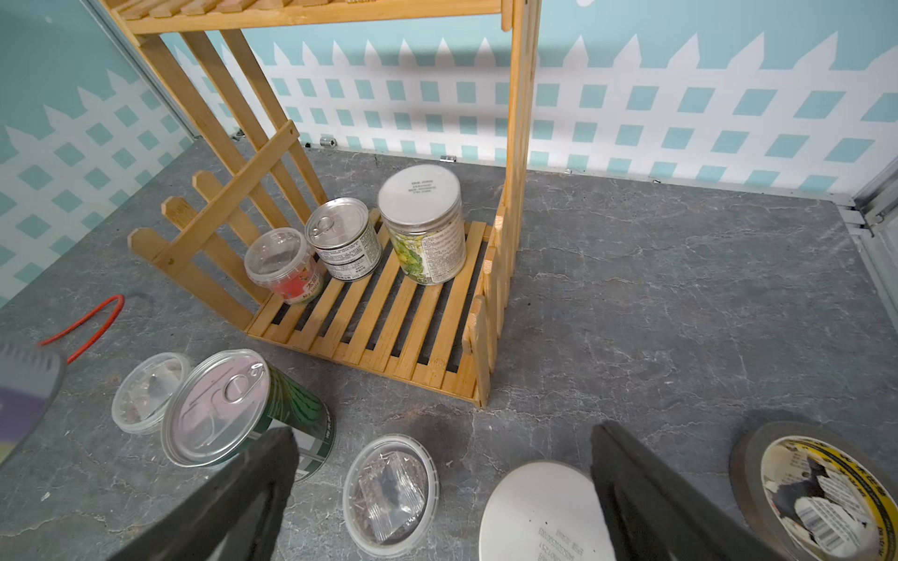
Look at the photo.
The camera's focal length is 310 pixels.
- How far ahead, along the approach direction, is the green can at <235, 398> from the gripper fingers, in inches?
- roughly 4.0 in
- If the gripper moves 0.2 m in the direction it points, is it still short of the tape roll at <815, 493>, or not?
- no
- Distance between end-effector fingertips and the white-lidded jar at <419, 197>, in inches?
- roughly 10.0 in
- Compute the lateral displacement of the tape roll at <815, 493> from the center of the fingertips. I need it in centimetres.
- right 28.1 cm
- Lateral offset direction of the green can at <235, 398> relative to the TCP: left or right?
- left
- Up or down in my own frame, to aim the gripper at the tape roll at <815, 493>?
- down
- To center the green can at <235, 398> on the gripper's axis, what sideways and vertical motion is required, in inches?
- left 5.9 in, then down 3.5 in
